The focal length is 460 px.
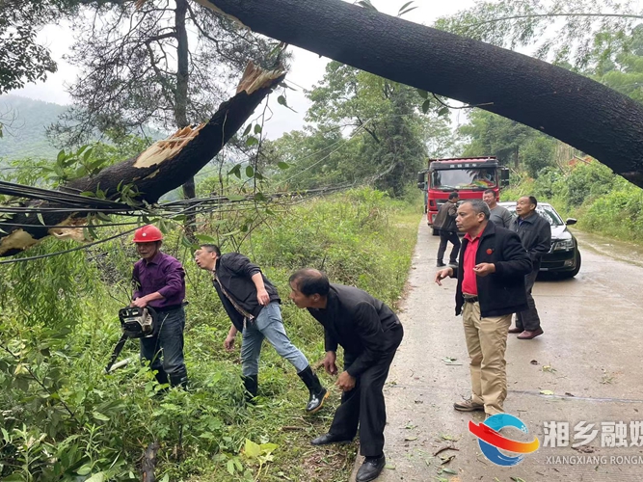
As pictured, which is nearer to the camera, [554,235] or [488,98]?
[488,98]

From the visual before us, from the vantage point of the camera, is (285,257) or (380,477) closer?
(380,477)

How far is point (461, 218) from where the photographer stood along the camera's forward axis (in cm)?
365

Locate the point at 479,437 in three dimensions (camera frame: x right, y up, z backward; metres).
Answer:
(1.17, -1.46, -3.43)

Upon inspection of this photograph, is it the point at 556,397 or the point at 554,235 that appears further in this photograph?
the point at 554,235

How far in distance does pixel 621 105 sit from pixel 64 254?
131 inches

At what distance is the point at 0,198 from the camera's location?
2.29 meters

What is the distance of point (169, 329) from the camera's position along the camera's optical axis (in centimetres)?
389

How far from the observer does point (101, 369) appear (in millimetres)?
3654

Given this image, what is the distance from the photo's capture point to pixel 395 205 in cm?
2382

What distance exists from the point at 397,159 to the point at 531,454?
1086 inches

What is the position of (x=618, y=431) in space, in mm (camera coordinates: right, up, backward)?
(2221, -1425, -3496)

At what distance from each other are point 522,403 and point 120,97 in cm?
876

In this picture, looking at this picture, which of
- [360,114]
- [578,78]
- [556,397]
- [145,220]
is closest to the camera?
[578,78]

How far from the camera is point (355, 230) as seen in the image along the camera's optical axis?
11.6 m

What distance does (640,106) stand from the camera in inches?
69.0

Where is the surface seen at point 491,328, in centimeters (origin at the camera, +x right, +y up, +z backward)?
(128, -66, -350)

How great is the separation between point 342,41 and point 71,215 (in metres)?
1.63

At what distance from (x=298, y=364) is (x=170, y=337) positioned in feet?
3.70

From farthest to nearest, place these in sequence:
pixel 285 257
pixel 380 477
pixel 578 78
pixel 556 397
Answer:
pixel 285 257 > pixel 556 397 > pixel 380 477 > pixel 578 78

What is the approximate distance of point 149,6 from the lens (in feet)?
28.0

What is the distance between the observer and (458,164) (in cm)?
1549

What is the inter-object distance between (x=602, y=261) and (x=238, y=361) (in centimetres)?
932
